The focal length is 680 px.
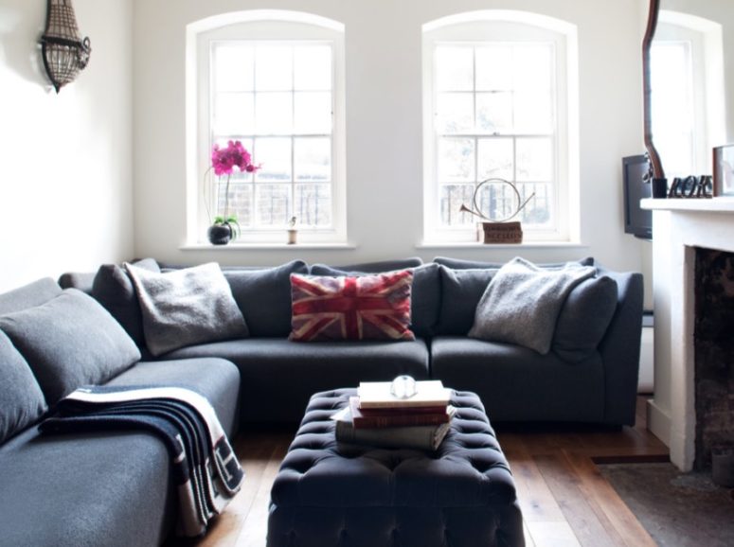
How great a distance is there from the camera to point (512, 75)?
4.67m

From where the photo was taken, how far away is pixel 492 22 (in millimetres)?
4621

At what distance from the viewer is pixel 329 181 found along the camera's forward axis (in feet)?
15.4

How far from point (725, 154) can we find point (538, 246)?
1830mm

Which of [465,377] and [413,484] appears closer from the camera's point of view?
[413,484]

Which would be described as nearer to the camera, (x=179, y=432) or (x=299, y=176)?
(x=179, y=432)

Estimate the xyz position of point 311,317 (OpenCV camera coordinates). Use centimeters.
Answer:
(-30, 24, 366)

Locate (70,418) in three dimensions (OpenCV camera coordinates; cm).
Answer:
(-95, 47, 219)

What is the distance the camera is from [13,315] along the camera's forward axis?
2504mm

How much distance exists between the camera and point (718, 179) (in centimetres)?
268

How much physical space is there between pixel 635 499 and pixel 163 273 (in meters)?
2.62

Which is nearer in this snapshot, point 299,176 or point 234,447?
point 234,447

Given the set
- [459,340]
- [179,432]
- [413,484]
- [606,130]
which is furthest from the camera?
[606,130]

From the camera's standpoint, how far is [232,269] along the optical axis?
4.22 metres

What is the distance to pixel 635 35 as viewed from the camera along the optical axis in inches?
173

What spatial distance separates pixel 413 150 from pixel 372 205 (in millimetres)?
443

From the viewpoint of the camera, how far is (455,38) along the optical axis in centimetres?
462

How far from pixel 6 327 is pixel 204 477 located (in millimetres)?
872

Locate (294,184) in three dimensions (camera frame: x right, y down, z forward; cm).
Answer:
(-51, -62, 471)

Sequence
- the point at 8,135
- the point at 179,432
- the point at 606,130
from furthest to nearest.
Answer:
the point at 606,130 > the point at 8,135 > the point at 179,432

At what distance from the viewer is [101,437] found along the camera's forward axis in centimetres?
210

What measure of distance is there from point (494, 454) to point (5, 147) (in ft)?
8.23

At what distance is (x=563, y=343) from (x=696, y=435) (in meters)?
0.72
